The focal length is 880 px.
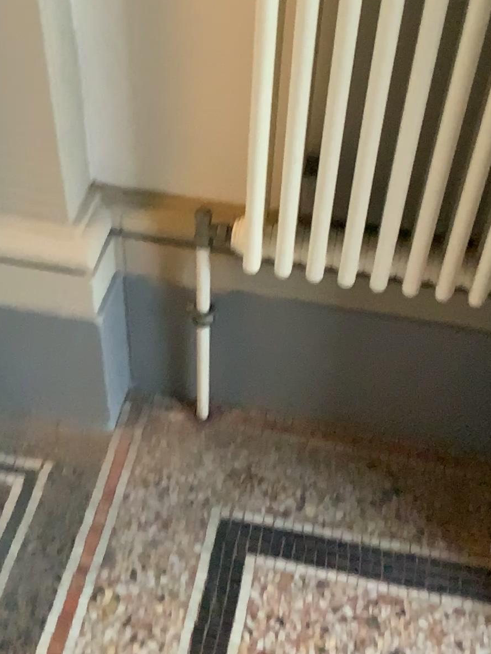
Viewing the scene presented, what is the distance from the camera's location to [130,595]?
4.58 feet

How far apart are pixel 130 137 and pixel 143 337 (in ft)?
1.29

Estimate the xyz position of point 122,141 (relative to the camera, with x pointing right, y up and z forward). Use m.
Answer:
(-0.18, 0.28, 1.30)

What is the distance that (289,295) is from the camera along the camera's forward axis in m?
1.33

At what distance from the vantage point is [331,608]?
1.40 metres

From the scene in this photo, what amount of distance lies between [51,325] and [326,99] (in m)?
0.61

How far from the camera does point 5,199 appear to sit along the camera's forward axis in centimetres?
130

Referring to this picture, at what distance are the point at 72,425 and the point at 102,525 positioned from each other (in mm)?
201

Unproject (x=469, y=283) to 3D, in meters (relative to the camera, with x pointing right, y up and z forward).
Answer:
(0.31, 0.06, 1.22)

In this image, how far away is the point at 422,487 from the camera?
5.05 feet

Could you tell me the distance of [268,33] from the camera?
1004 millimetres

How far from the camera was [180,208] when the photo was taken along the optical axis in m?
1.36

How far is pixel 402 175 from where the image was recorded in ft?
3.56

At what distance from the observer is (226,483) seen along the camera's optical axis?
1.53 metres

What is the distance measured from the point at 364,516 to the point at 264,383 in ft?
0.91

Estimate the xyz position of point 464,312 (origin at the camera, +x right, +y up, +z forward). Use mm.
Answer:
(316, 21, 1280)
